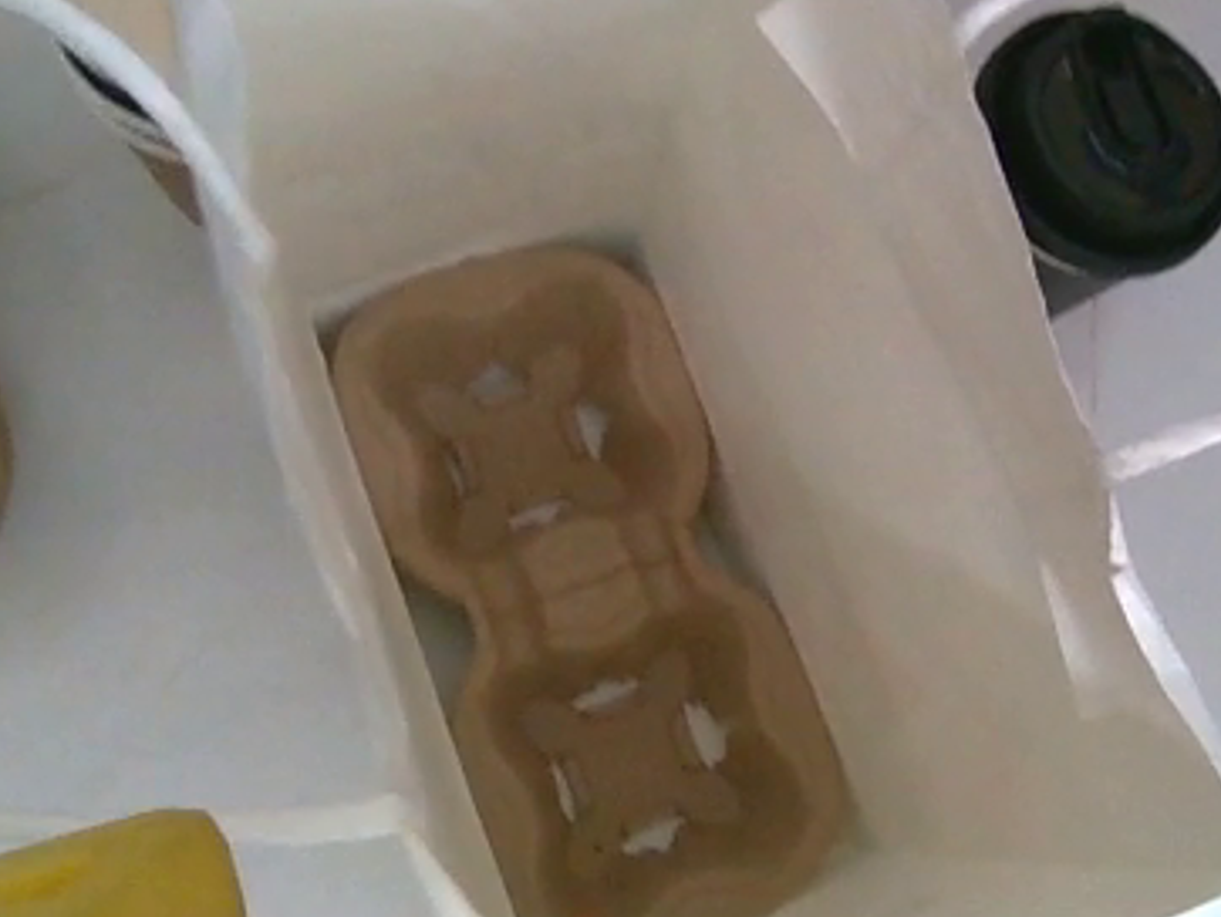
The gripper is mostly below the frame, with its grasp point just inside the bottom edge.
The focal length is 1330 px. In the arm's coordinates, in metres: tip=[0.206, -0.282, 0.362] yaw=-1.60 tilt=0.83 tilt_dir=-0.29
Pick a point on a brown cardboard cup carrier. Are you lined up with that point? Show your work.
Brown cardboard cup carrier: at (581, 591)
Spot straight below the gripper: (505, 869)
Gap right in the image ≈ 0.017 m
Gap up in the image ≈ 0.078 m
Image right, in the arm's axes = (cos(yaw), sin(yaw)) = (cos(-1.60), sin(-1.60)) = (-0.029, -1.000)
Image up, in the arm's axes = (-sin(yaw), cos(yaw)) = (1.000, -0.029)
Move = gap right × image right + gap up × image up = 0.017 × (-0.029, -1.000) + 0.078 × (1.000, -0.029) = (0.078, -0.019) m
Goal = tip + move = (0.206, -0.282) + (0.078, -0.019) = (0.284, -0.301) m
Length of the move = √(0.078² + (-0.019)²) = 0.080 m
Lined up (within 0.02 m)? 0.080 ≥ 0.02, so no
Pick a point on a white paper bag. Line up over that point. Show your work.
White paper bag: at (710, 423)
Spot straight below the gripper: (505, 869)
Gap right in the image ≈ 0.055 m
Gap up in the image ≈ 0.133 m
Image right, in the arm's axes = (cos(yaw), sin(yaw)) = (cos(-1.60), sin(-1.60)) = (-0.029, -1.000)
Image up, in the arm's axes = (-sin(yaw), cos(yaw)) = (1.000, -0.029)
Move = gap right × image right + gap up × image up = 0.055 × (-0.029, -1.000) + 0.133 × (1.000, -0.029) = (0.131, -0.059) m
Goal = tip + move = (0.206, -0.282) + (0.131, -0.059) = (0.337, -0.341) m
Length of the move = √(0.131² + (-0.059)²) = 0.144 m
Lined up to begin with (within 0.02 m)? 0.144 ≥ 0.02, so no
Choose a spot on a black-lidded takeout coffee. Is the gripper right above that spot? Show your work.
Black-lidded takeout coffee: at (1108, 153)
Spot straight below the gripper: (505, 869)
Gap right in the image ≈ 0.158 m
Gap up in the image ≈ 0.200 m
Image right, in the arm's axes = (cos(yaw), sin(yaw)) = (cos(-1.60), sin(-1.60)) = (-0.029, -1.000)
Image up, in the arm's axes = (-sin(yaw), cos(yaw)) = (1.000, -0.029)
Move = gap right × image right + gap up × image up = 0.158 × (-0.029, -1.000) + 0.200 × (1.000, -0.029) = (0.195, -0.164) m
Goal = tip + move = (0.206, -0.282) + (0.195, -0.164) = (0.401, -0.446) m
Length of the move = √(0.195² + (-0.164)²) = 0.255 m
Lined up (within 0.02 m)? 0.255 ≥ 0.02, so no
